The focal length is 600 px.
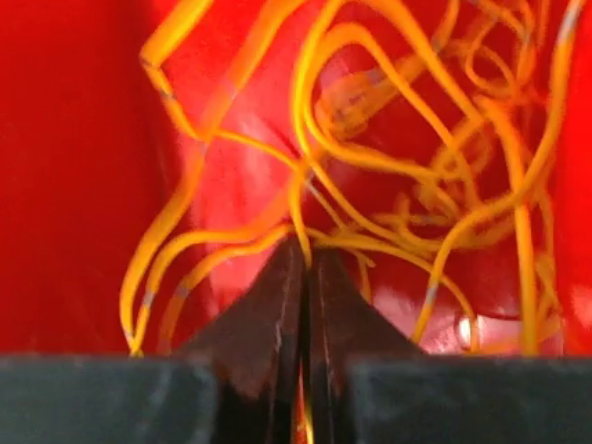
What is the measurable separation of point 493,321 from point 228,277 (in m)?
0.068

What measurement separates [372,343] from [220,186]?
0.260ft

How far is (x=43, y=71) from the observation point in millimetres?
120

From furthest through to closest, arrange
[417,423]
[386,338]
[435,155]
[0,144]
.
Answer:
[435,155] → [0,144] → [386,338] → [417,423]

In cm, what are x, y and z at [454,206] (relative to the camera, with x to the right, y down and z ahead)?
(3.6, -0.4, 13.6)

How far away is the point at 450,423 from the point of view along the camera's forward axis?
0.033m

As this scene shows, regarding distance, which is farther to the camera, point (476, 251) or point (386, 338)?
point (476, 251)

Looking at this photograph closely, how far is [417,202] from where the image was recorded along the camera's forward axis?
0.138 meters

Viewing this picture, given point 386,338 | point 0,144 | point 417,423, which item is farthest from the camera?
point 0,144

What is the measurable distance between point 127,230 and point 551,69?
102 millimetres

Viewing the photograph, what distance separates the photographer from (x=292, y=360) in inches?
3.36

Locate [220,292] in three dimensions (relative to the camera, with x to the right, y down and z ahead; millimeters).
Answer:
(-20, 19, 164)

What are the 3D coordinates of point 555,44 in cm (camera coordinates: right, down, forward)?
(5.3, -3.6, 11.8)

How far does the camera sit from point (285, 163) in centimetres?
14.6

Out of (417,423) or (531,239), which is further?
(531,239)

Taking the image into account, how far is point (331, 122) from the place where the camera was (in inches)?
5.45

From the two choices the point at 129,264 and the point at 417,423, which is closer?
the point at 417,423

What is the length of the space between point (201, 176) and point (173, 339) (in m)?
0.043

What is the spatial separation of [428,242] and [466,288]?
15 millimetres

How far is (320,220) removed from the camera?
0.485ft

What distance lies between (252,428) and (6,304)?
0.272 feet

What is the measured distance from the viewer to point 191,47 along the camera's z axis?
0.143 metres

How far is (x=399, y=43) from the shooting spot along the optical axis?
0.418 feet
